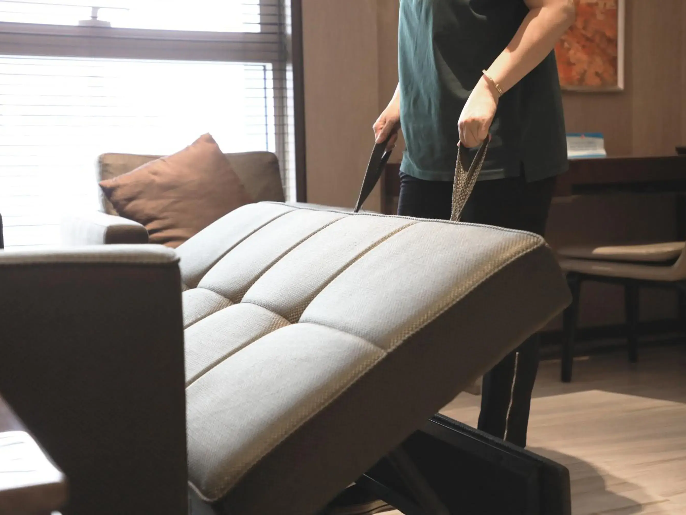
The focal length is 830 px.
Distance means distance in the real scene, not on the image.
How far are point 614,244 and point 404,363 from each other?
239 cm

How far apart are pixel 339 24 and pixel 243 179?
0.77 m

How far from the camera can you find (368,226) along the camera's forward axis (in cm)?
136

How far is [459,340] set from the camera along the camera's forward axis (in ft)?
3.40

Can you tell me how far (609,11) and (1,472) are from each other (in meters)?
3.88

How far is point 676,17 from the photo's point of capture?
12.9 ft

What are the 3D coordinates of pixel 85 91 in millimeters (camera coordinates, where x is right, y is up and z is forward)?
(-953, 616, 3099)

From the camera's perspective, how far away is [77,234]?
8.10 feet

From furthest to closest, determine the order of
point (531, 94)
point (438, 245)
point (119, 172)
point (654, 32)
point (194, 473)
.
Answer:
point (654, 32) → point (119, 172) → point (531, 94) → point (438, 245) → point (194, 473)

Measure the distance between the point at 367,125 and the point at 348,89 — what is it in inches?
6.2

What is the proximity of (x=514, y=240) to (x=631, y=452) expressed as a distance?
1.42 m

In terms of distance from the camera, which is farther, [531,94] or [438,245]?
[531,94]

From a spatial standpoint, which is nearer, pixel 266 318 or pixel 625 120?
pixel 266 318

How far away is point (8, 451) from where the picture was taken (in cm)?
40

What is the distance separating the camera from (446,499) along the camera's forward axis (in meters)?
1.44

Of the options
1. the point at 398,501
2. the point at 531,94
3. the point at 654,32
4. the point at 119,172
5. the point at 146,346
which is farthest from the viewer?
the point at 654,32

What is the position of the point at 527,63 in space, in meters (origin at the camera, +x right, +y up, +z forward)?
(0.35, 0.36, 1.55)

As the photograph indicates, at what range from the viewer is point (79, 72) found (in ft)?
10.1

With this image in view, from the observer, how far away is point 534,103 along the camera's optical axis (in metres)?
1.70

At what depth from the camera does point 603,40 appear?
12.4 feet

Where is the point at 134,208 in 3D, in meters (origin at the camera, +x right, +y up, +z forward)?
(-0.67, 0.16, 2.71)

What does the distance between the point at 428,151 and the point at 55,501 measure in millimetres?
1482
